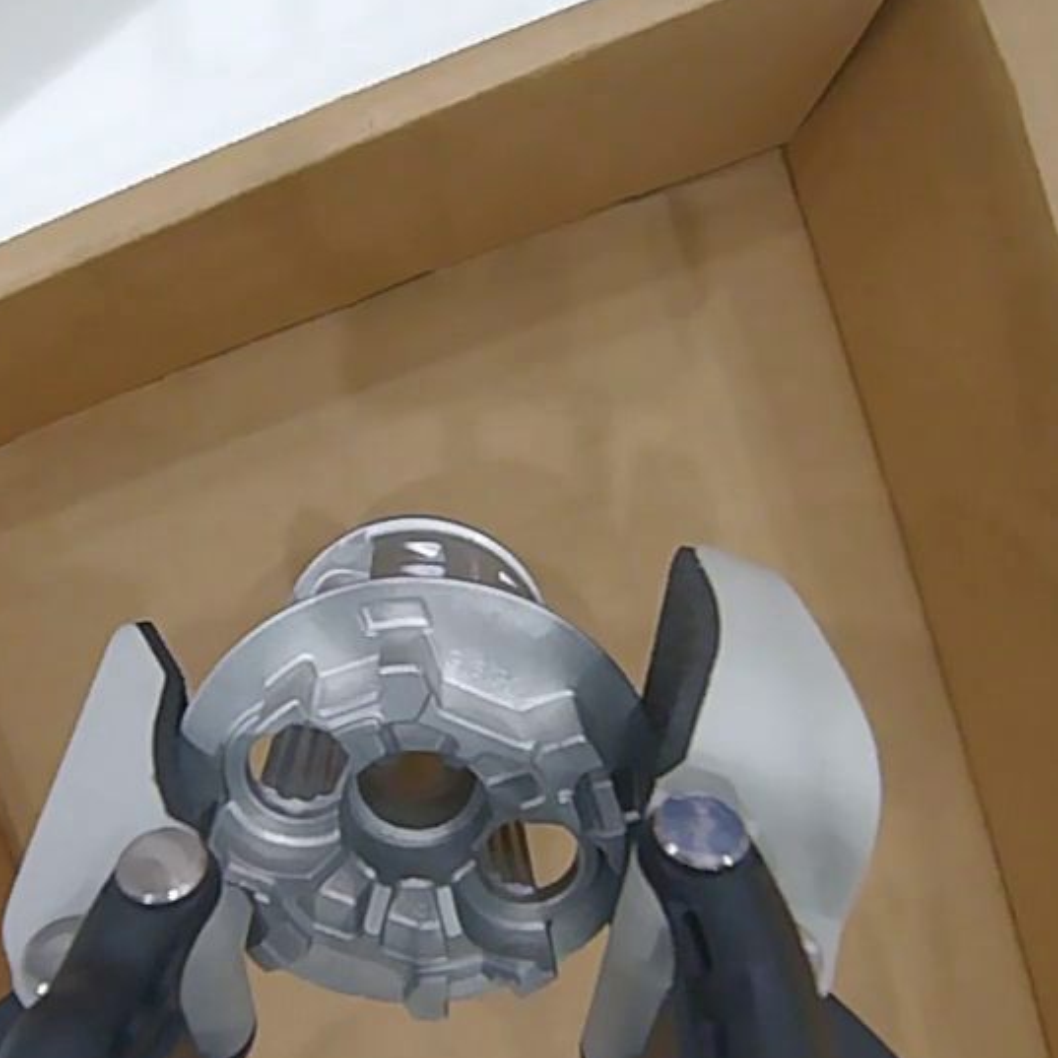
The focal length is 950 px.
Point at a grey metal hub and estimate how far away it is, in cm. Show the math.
Pixel: (416, 716)
Endpoints: (263, 625), (570, 953)
Size in pixels = √((570 - 263)² + (953 - 625)²) = 449 px
Real size ≈ 5.4 cm
Depth = focal length · real size / size in pixels = 950 · 5.4 / 449 = 11.4 cm
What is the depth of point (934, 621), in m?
0.186
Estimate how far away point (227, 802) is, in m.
0.112
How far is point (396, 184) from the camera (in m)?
0.136
